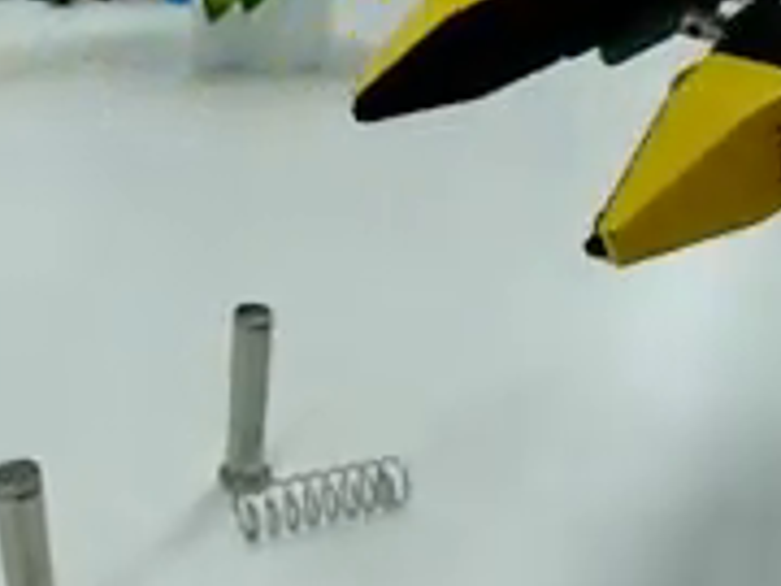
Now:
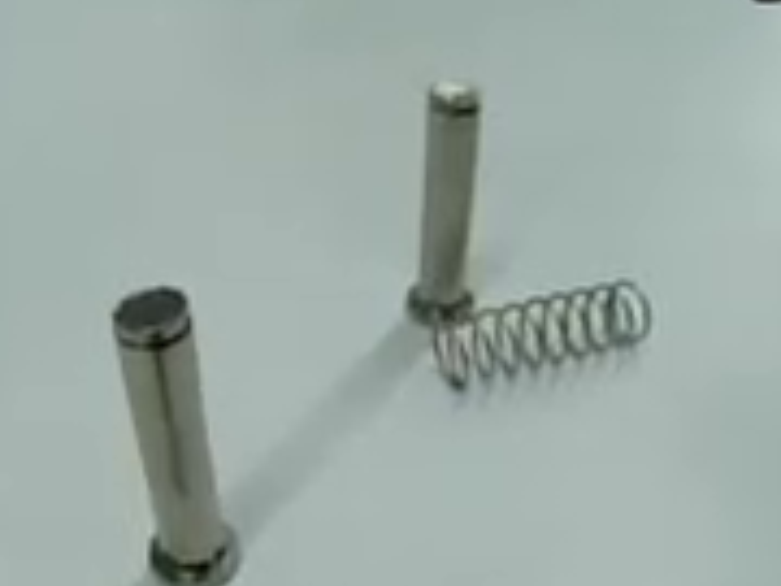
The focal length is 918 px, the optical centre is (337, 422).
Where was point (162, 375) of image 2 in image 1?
[21, 521]
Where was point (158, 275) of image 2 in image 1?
[18, 448]
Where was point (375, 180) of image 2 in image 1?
[205, 369]
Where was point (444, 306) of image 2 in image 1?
[246, 475]
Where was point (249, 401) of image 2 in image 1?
[90, 546]
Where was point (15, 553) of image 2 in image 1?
out of view
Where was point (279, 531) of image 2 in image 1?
out of view
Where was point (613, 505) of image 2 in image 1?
out of view
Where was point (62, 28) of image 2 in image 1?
out of view
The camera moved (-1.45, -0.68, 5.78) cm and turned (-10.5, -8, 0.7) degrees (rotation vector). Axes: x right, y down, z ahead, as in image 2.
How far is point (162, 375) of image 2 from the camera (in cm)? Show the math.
Match in image 1: (21, 521)
Lens distortion: too large to triangulate
Estimated depth ≈ 13.3 cm
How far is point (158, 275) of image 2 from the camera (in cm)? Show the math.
Match in image 1: (18, 448)
Lens distortion: too large to triangulate
Estimated depth ≈ 24.1 cm
